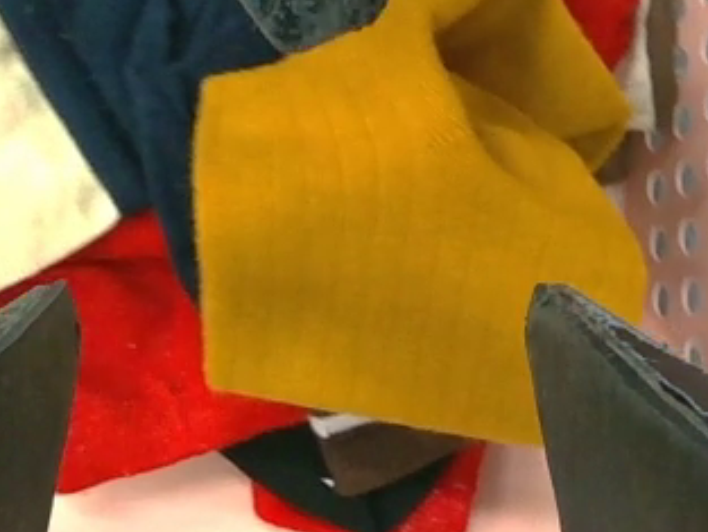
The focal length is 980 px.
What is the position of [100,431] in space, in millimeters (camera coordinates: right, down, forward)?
(-60, 39, 233)

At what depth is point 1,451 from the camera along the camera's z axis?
0.11m

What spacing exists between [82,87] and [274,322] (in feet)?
0.25

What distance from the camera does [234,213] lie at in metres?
0.18

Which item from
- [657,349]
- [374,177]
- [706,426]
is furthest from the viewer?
[374,177]

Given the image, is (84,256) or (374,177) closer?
(374,177)

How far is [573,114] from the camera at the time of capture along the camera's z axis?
8.41 inches

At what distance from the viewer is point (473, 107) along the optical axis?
0.631 ft

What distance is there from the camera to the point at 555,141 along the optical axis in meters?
0.20

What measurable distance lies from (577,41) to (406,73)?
5.2 centimetres

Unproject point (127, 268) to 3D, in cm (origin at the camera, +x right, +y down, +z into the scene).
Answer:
(-5.5, 0.0, 23.6)

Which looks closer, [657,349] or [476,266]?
[657,349]

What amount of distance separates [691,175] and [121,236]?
14.2 cm

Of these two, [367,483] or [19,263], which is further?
[367,483]

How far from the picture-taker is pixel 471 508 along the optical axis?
27.2 cm

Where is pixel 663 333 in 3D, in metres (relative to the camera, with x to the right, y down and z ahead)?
(0.081, 0.017, 0.262)

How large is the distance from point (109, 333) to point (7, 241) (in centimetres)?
3.4

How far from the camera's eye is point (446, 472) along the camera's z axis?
0.850 ft

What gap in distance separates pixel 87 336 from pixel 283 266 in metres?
0.08

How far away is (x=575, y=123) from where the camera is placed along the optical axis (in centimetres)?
21.4

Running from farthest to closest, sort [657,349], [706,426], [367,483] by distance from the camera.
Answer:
1. [367,483]
2. [657,349]
3. [706,426]

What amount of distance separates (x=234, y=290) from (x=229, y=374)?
0.065 ft

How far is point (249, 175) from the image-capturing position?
0.18 m
